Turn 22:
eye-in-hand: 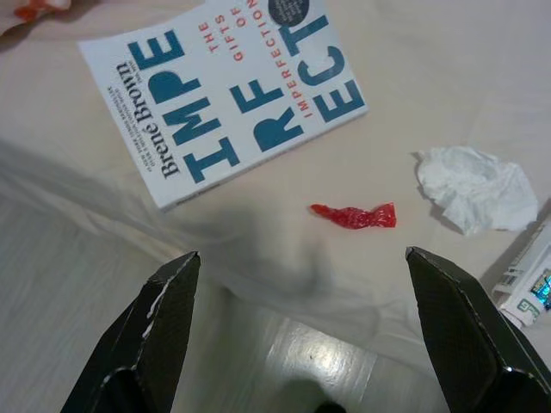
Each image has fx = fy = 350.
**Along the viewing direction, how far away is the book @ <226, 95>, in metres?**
About 0.281 m.

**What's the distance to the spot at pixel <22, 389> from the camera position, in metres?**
Its depth is about 0.674 m.

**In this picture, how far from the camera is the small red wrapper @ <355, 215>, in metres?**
Close to 0.264 m.

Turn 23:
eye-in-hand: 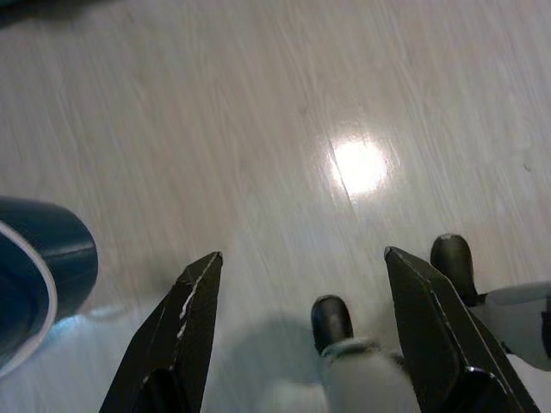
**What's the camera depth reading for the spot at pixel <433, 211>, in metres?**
It's roughly 0.645 m from the lens.

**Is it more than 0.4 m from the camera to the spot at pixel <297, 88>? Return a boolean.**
true

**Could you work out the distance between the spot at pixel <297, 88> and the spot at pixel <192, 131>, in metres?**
It's about 0.218 m.

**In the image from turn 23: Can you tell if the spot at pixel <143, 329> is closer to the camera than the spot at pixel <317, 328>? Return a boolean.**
true

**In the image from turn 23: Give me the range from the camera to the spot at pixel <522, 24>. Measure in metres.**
0.647 m.

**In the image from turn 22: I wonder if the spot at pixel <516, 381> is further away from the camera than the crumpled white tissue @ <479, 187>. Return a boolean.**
false

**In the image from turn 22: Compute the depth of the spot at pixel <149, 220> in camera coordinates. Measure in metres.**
0.323 m, roughly.

